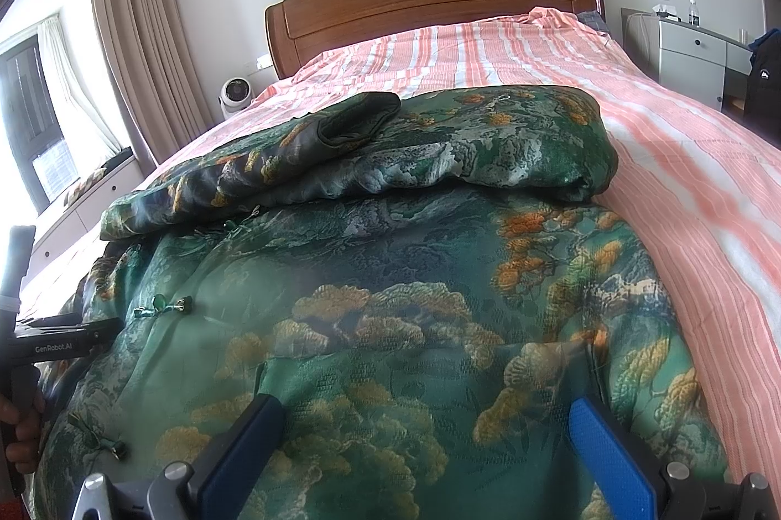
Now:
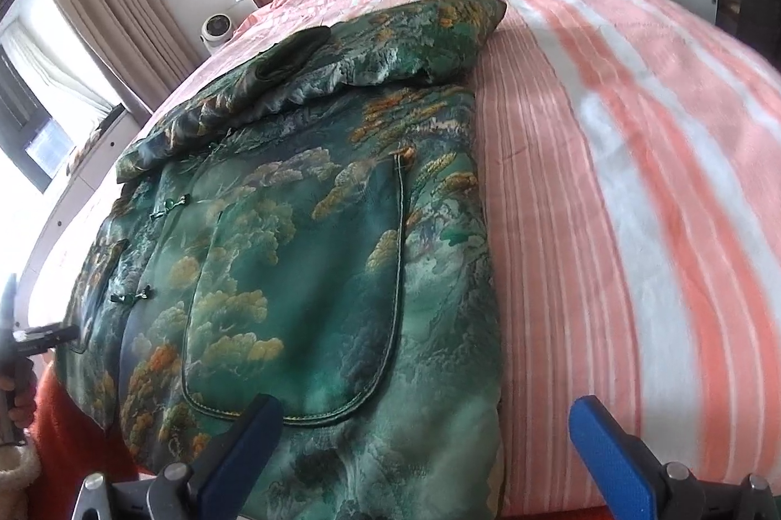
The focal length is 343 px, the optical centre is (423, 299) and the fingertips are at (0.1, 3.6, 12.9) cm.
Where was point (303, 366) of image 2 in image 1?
out of view
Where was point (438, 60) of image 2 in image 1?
[597, 170]
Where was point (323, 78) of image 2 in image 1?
[421, 161]
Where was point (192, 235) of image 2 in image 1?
[199, 380]
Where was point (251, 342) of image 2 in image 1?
out of view
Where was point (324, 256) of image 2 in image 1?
[517, 514]
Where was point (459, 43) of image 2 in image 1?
[607, 151]
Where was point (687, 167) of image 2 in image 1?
out of view
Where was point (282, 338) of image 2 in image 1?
out of view
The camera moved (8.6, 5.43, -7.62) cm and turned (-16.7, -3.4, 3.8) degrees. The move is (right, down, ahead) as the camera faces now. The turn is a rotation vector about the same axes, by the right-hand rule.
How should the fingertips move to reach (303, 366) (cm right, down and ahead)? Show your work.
Same point in image 1: out of view, so can't triangulate
Estimated depth ~ 14.1 cm
Right of the camera ~ -5.2 cm
Down from the camera ~ 2.9 cm
Offset = (right, down, depth) - fingertips = (-5.2, 2.9, 14.1) - (0.1, 3.6, 12.9) = (-5.3, -0.7, 1.2) cm
Would the fingertips close on that exact spot? no
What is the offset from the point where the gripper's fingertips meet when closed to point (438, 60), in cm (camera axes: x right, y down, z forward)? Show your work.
Same point in image 1: (597, 170)
Lens distortion: too large to triangulate
Estimated depth ~ 20.6 cm
Right of the camera ~ 1.1 cm
Down from the camera ~ -17.6 cm
Offset = (right, down, depth) - fingertips = (1.1, -17.6, 20.6) - (0.1, 3.6, 12.9) = (1.0, -21.2, 7.7) cm
Would the fingertips close on that exact spot? no
